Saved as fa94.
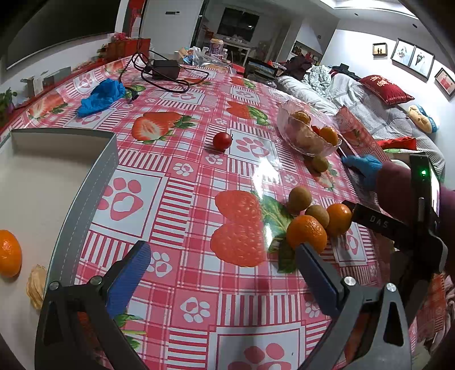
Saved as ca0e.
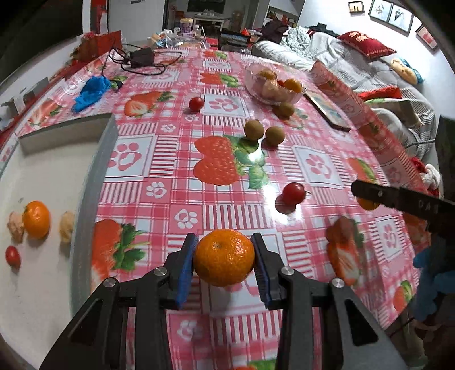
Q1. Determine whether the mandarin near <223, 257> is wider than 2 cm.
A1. yes

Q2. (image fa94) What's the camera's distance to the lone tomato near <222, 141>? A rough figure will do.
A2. 19 cm

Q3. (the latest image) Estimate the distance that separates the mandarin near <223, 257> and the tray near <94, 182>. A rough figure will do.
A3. 13 cm

